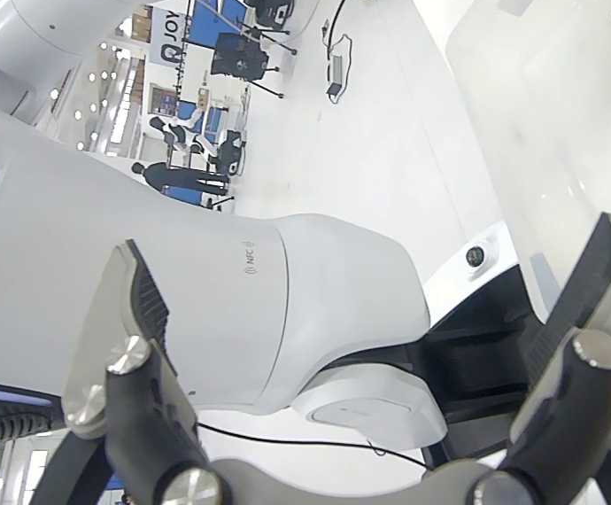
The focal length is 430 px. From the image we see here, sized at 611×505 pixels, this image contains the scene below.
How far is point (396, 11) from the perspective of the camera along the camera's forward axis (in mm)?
2030

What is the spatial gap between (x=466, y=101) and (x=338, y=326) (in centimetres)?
25.9

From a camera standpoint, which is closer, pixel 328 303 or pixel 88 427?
pixel 88 427

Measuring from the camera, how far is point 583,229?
34.3 cm

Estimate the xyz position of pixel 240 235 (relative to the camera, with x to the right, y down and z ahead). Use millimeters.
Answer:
(-63, -19, 460)

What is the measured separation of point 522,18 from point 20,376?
0.517 meters

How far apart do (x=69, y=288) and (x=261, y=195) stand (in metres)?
3.317

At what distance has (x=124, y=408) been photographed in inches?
3.08

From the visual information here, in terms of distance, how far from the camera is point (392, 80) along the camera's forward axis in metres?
2.007

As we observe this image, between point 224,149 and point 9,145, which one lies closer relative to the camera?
point 9,145

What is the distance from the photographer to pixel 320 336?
44.8 cm

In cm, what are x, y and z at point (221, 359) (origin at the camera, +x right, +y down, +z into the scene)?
(-7.4, 10.1, 42.0)

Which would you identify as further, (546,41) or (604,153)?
(546,41)

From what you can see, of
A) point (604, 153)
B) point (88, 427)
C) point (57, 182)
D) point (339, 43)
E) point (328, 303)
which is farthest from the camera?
point (339, 43)

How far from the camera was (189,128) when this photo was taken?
3900 millimetres

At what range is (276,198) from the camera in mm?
3311

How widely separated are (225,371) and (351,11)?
2.676 meters

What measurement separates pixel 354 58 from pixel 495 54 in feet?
7.300

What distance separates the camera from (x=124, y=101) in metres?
4.743

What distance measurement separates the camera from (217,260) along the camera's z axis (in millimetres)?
429

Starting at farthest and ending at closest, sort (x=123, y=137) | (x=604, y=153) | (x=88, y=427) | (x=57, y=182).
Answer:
(x=123, y=137), (x=57, y=182), (x=604, y=153), (x=88, y=427)

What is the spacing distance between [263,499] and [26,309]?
316 millimetres

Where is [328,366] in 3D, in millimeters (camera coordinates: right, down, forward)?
(33, 130, 497)
